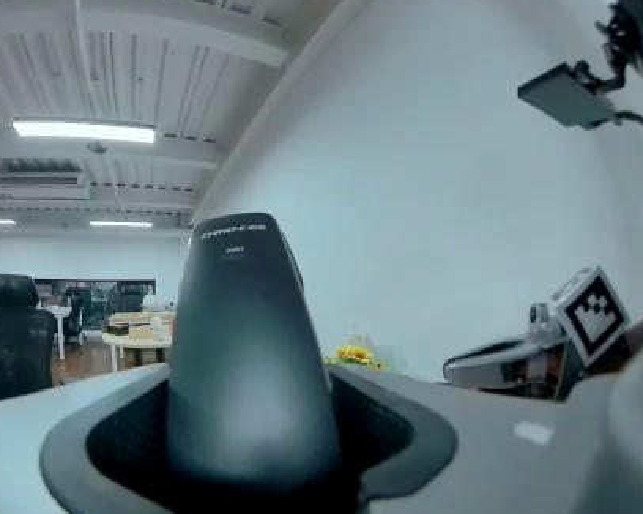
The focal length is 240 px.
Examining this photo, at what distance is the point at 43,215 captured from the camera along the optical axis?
2485mm

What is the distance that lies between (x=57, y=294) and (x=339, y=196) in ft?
17.079

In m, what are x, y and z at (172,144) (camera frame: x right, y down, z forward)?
(-1.734, -1.406, 2.329)

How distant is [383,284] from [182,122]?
8.715 feet

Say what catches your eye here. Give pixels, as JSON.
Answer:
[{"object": "handset", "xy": [245, 342]}]

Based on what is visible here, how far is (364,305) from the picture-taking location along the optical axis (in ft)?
3.752

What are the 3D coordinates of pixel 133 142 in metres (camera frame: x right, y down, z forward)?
(-2.089, -1.366, 2.009)

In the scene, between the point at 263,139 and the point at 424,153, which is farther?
the point at 263,139

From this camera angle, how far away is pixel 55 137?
135.4 cm

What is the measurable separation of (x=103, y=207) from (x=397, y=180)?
4926 mm

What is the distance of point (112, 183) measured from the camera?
103.28 inches

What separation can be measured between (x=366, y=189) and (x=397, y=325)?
2.060ft

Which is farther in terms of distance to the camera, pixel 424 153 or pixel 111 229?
pixel 111 229

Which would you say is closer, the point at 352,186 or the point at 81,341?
the point at 352,186

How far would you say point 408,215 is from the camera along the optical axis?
38.49 inches

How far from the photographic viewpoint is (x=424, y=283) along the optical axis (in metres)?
0.918

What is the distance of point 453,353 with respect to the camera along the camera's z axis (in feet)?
2.639

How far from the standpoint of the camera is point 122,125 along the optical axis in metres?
1.210
